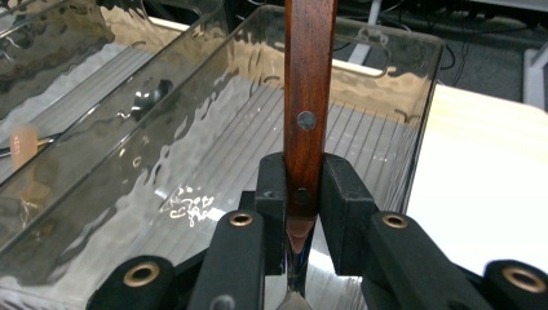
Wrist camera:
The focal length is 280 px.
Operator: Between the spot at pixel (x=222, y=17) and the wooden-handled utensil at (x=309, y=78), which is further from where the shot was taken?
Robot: the spot at pixel (x=222, y=17)
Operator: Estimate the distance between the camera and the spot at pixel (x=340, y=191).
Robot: approximately 7.6 cm
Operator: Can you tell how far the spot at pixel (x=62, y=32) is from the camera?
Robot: approximately 28.1 cm
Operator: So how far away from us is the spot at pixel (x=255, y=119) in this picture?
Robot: approximately 26.4 cm
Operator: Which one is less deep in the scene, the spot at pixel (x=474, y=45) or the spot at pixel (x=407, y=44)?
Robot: the spot at pixel (x=407, y=44)
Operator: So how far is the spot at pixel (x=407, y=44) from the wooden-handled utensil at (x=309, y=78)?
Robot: approximately 17.3 cm
